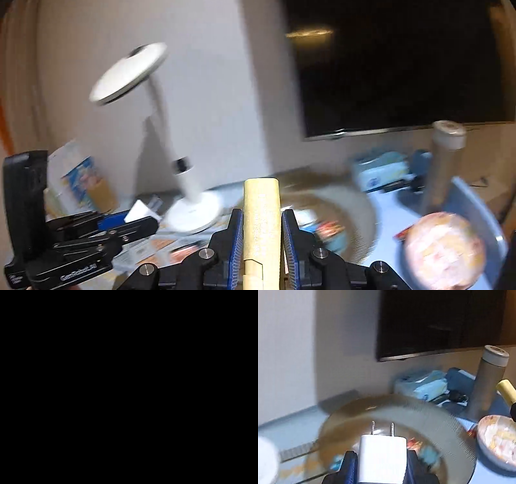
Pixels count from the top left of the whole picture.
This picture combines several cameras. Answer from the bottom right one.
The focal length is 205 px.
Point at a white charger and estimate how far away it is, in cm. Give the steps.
Location: (381, 461)
Edge pixels: (358, 456), (407, 459)
Apparent span = √((407 − 358)² + (459 − 456)²) = 49 px
Physical span ≈ 2.5 cm
Depth = focal length × physical span / apparent span = 205 × 2.5 / 49 = 10.5 cm
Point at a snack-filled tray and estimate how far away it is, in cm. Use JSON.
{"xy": [461, 445], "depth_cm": 35.7}
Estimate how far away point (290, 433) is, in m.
0.413
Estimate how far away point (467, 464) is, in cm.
30.8
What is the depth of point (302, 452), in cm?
37.7
